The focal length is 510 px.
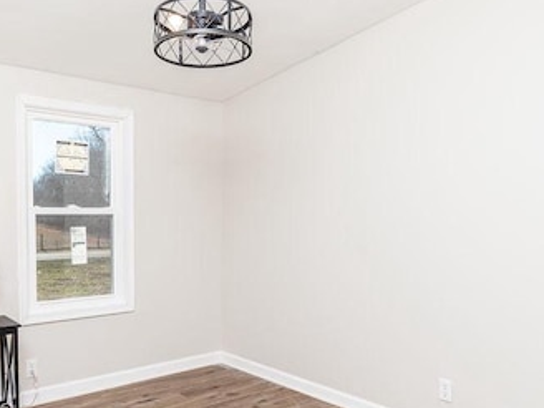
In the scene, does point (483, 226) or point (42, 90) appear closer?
point (483, 226)

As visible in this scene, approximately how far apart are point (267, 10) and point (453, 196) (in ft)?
4.86

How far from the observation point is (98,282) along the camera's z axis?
3881 mm

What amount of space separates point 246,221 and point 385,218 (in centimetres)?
139

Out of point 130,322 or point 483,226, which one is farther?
point 130,322

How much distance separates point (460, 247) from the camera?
9.53ft

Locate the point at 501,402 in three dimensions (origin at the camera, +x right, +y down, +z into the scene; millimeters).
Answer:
(1171, 1029, 2712)

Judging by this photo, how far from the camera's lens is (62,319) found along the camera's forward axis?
3.52 metres

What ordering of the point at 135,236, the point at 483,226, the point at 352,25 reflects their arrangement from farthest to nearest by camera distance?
the point at 135,236 → the point at 352,25 → the point at 483,226

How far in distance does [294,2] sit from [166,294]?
243cm

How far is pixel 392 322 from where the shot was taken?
10.5 feet

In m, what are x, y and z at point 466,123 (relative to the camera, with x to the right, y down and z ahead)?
(1.03, -0.42, 2.91)

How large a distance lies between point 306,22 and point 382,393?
7.72 feet

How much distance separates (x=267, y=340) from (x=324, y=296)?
75 centimetres

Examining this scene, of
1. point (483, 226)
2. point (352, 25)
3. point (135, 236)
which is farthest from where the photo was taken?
point (135, 236)

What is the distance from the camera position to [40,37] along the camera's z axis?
3040 mm

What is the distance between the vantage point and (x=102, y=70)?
11.8 ft

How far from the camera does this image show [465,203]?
290 cm

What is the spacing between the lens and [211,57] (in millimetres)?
3652

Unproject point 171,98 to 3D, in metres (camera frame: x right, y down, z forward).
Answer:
(-0.84, -0.86, 4.23)

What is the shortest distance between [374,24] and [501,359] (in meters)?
2.08

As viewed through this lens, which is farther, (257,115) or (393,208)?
(257,115)

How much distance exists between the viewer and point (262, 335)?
412cm
